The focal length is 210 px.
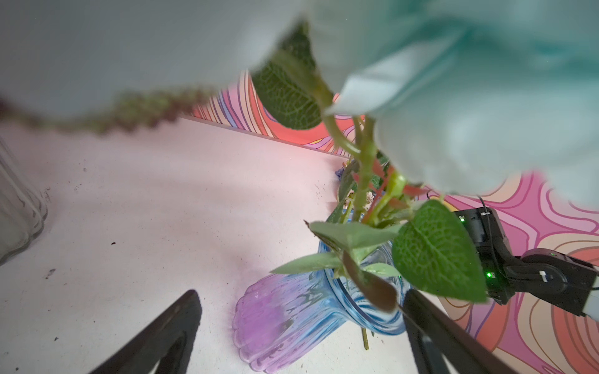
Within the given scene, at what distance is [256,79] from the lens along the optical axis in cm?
8.5

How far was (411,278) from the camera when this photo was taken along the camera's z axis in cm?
8.5

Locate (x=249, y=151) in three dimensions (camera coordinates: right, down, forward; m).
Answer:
(-0.132, -0.077, 0.531)

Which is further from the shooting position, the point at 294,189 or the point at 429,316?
the point at 294,189

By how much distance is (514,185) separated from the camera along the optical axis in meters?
0.548

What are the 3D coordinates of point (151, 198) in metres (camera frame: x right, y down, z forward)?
(-0.237, 0.021, 0.329)

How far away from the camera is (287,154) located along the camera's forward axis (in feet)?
2.037

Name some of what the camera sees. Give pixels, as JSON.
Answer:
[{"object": "clear vase", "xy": [16, 210]}]

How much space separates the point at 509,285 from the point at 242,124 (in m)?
0.626

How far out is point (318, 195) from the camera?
585 millimetres

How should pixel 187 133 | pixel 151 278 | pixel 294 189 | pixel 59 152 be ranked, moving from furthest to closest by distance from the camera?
pixel 294 189 → pixel 187 133 → pixel 59 152 → pixel 151 278

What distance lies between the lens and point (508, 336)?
0.538m

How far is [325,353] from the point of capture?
0.338 m

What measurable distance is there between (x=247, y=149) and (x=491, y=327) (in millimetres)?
789

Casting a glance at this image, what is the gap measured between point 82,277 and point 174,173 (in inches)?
7.23

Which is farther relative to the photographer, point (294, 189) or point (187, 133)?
point (294, 189)

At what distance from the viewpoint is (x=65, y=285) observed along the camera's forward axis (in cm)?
22.5

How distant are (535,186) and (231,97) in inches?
30.90
